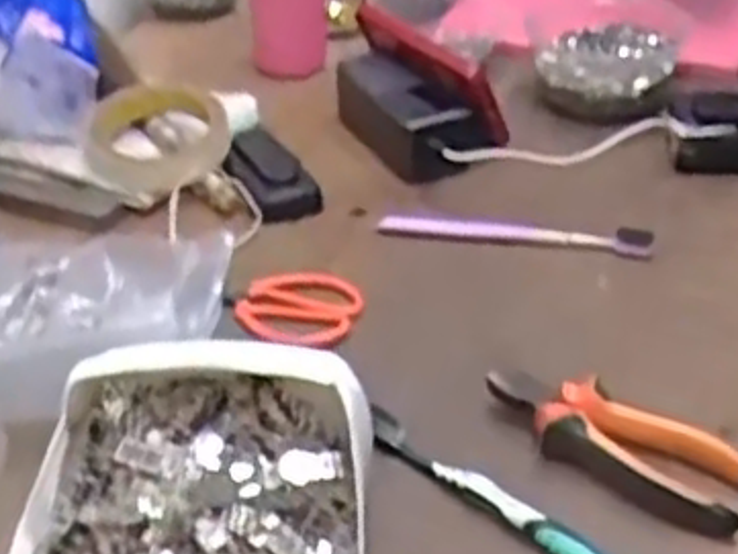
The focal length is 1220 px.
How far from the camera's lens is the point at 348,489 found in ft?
1.814

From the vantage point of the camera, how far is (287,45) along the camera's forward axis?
1062 mm

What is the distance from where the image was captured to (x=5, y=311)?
0.737 metres

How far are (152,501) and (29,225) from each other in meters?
0.371

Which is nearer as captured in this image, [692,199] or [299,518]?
[299,518]

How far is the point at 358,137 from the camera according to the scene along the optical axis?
933 mm

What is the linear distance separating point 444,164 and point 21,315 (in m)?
0.304

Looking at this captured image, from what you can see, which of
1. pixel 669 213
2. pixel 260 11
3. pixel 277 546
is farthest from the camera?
pixel 260 11

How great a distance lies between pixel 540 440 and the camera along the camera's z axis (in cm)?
63.4

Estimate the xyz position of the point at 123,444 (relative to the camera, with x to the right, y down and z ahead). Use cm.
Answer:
(-11.2, 7.7, 56.1)

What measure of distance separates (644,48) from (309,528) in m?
0.591

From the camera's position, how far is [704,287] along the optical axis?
0.762 meters

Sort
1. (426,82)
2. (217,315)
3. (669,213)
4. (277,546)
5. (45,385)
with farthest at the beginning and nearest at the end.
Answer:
(426,82)
(669,213)
(217,315)
(45,385)
(277,546)

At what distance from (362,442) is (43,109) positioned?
1.469 feet

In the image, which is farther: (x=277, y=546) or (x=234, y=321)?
(x=234, y=321)

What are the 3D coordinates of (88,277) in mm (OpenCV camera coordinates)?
(-174, 0, 764)

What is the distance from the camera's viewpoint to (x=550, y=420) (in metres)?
0.627

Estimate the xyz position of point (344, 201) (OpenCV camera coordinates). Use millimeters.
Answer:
(-17, -53, 860)

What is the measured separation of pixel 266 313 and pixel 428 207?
15.8 cm

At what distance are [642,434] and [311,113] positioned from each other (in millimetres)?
445

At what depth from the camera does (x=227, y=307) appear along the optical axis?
0.755 meters

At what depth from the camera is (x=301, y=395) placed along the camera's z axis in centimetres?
58.7

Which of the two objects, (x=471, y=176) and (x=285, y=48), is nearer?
(x=471, y=176)
